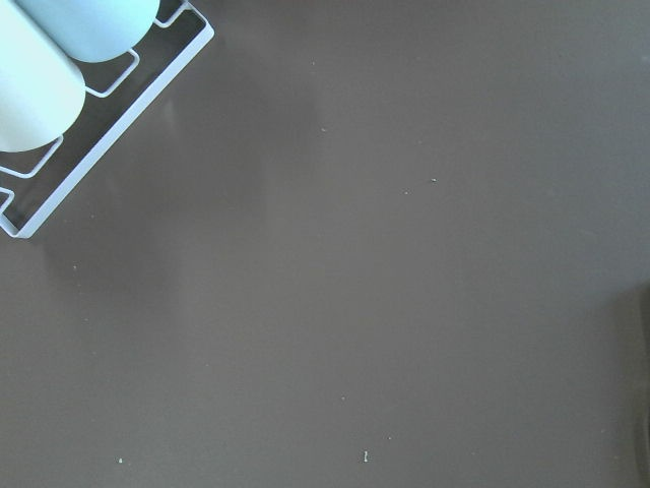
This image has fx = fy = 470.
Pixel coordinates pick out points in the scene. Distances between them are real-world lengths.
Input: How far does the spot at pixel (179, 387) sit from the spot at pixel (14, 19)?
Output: about 10.1 in
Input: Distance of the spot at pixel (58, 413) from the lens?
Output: about 14.4 in
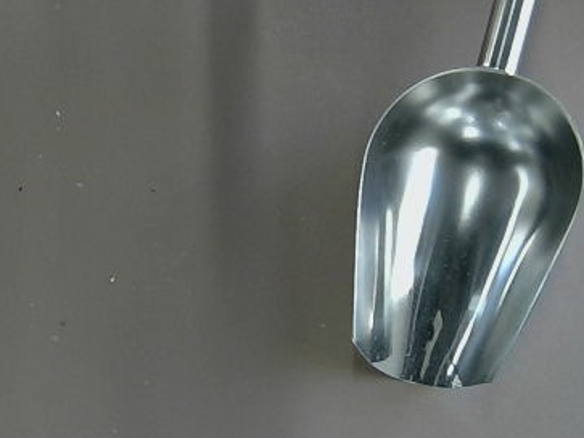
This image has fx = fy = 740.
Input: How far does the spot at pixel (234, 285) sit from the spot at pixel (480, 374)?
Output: about 5.0 in
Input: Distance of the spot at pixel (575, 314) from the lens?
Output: about 14.2 in
